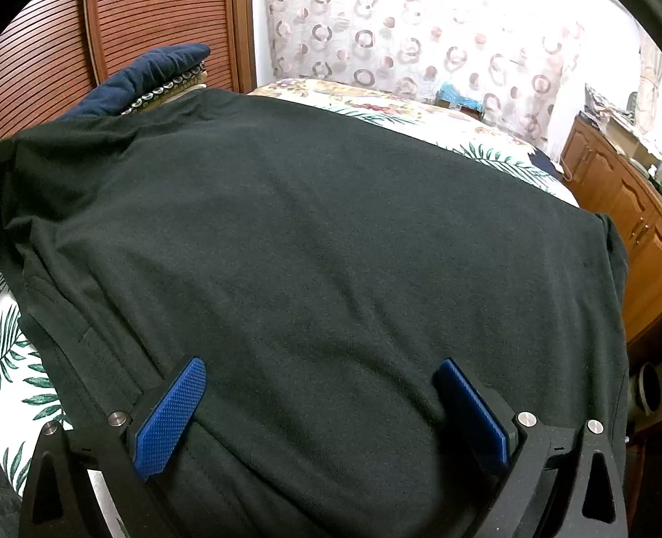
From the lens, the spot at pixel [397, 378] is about one hundred three millimetres away.
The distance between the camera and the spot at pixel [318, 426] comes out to ninety-one millimetres.
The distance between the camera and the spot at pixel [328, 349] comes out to one hundred nine millimetres.
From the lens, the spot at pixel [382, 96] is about one thousand two hundred nineteen millimetres away.
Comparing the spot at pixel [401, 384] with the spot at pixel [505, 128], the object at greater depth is the spot at pixel [505, 128].
